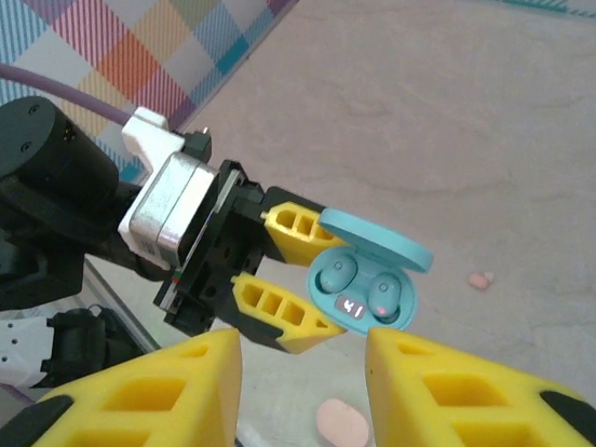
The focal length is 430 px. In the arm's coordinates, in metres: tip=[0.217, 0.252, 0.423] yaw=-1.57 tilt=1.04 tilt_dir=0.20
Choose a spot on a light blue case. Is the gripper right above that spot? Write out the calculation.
Light blue case: at (380, 251)
Where the gripper would land: (435, 427)
Offset right in the picture ≈ 0.007 m, ignoring height (the point only appears left of the landing spot because of the viewpoint)
Offset up in the picture ≈ 0.062 m
Picture right, in the arm's axes = (cos(yaw), sin(yaw)) = (cos(-1.57), sin(-1.57)) = (0.001, -1.000)
Picture up, in the arm's axes = (-sin(yaw), cos(yaw)) = (1.000, 0.001)
Move = offset right × picture right + offset up × picture up = 0.007 × (0.001, -1.000) + 0.062 × (1.000, 0.001) = (0.062, -0.007) m
New position = tip + move = (0.217, 0.252) + (0.062, -0.007) = (0.279, 0.245) m
Distance to move = √(0.062² + (-0.007)²) = 0.062 m
Lined up (within 0.02 m)? 0.062 ≥ 0.02, so no
